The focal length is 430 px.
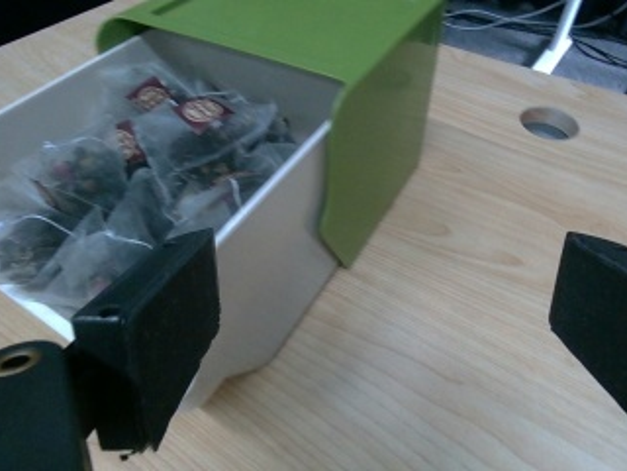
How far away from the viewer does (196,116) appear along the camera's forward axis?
179 millimetres

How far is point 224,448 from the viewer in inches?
8.07

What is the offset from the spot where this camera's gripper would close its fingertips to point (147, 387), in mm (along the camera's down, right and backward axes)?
(15, -42, 43)

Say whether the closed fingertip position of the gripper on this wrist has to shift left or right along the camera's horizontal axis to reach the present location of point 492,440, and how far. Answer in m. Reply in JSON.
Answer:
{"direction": "right", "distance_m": 0.070}

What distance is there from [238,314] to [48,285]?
0.270 ft

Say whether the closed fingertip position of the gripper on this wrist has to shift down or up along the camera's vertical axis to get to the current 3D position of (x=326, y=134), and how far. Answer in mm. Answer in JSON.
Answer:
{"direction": "up", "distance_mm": 50}

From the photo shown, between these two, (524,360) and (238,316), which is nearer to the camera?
(238,316)

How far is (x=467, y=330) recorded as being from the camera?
0.237m

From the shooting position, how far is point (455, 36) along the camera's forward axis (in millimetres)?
1739

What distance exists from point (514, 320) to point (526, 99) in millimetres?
244

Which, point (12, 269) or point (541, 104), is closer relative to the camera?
point (12, 269)

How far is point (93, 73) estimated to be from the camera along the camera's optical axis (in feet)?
0.723

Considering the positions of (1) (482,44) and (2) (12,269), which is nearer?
(2) (12,269)

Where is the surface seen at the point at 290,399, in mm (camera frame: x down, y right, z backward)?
(84, -11, -218)

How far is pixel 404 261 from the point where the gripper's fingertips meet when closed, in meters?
0.165

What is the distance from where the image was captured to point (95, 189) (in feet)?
0.634

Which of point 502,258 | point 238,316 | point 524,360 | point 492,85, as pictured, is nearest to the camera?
point 238,316

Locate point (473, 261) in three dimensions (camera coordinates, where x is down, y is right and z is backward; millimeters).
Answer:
(17, 103, -267)

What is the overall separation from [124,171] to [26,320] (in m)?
0.121

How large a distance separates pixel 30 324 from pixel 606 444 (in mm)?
314

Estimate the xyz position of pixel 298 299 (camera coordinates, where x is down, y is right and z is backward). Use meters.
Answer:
(0.034, -0.008, -0.229)

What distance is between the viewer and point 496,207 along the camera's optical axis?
29.7 cm

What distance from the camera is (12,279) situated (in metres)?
0.191

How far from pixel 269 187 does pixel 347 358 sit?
117 mm

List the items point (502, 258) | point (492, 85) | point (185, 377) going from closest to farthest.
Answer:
1. point (185, 377)
2. point (502, 258)
3. point (492, 85)

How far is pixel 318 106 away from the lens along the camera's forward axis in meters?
0.208

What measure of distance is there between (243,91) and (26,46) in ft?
1.314
